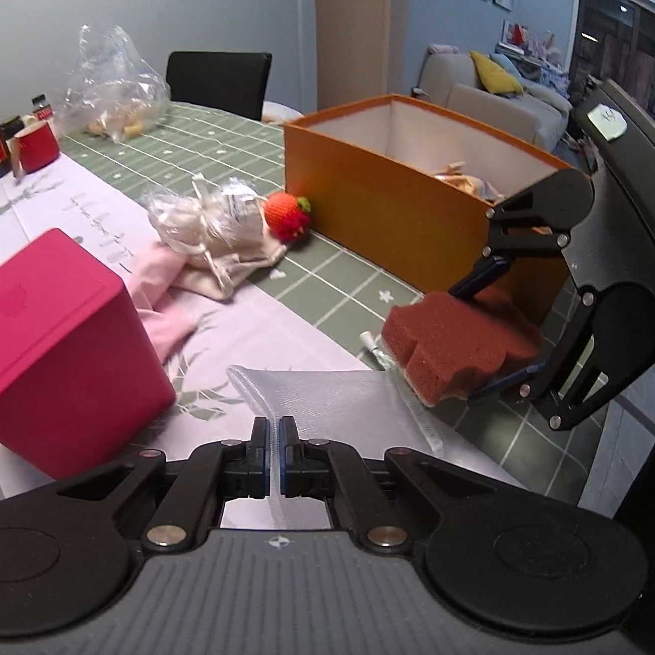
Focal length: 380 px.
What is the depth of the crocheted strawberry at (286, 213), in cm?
39.5
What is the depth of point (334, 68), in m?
2.258
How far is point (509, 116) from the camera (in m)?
1.730
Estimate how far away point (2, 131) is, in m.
0.594
